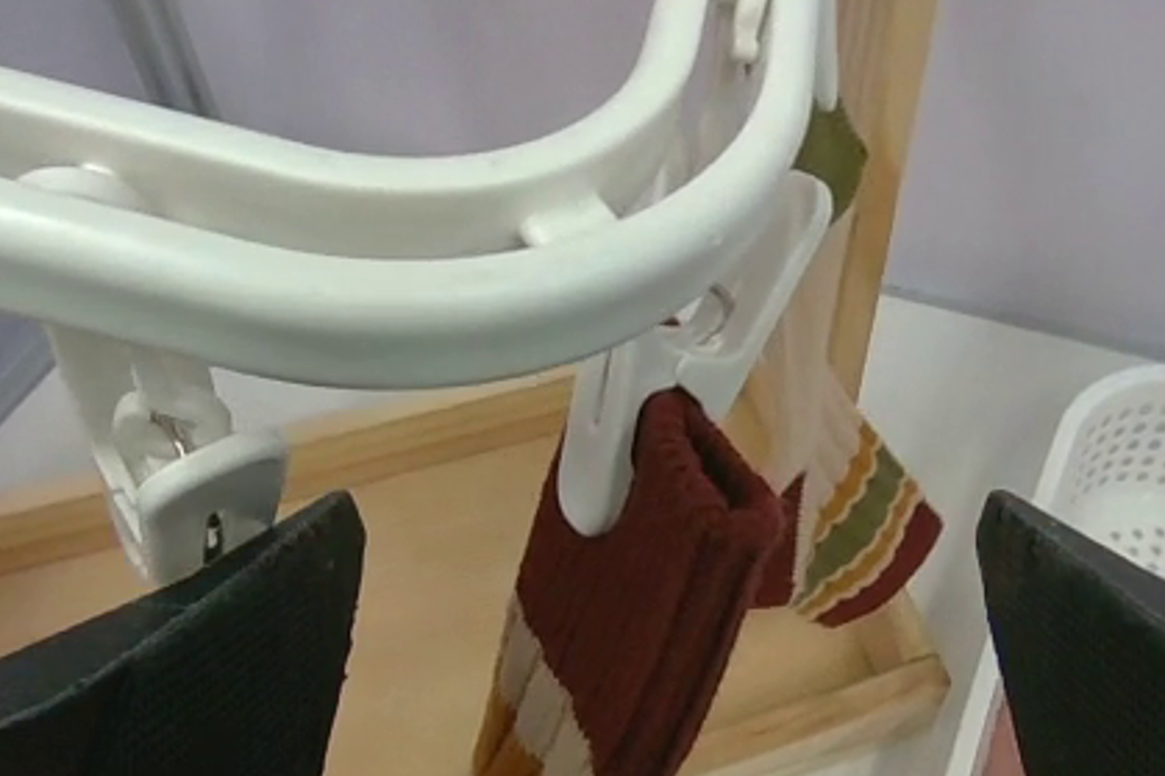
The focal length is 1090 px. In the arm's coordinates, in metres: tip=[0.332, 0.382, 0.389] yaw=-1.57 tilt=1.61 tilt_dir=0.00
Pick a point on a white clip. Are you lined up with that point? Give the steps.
White clip: at (604, 426)
Spot straight below the gripper: (661, 518)
Error right in the picture ≈ -0.007 m
Error up in the picture ≈ 0.006 m
Picture right, in the arm's axes = (cos(yaw), sin(yaw)) = (cos(-1.57), sin(-1.57)) = (0.001, -1.000)
Picture up, in the arm's axes = (-sin(yaw), cos(yaw)) = (1.000, 0.001)
Move = error right * picture right + error up * picture up = -0.007 * (0.001, -1.000) + 0.006 * (1.000, 0.001) = (0.006, 0.007) m
Goal = tip + move = (0.332, 0.382) + (0.006, 0.007) = (0.338, 0.389) m
Distance to move = sqrt(0.006^2 + 0.007^2) = 0.009 m
Lined up (within 0.02 m)? 0.009 < 0.02, so yes
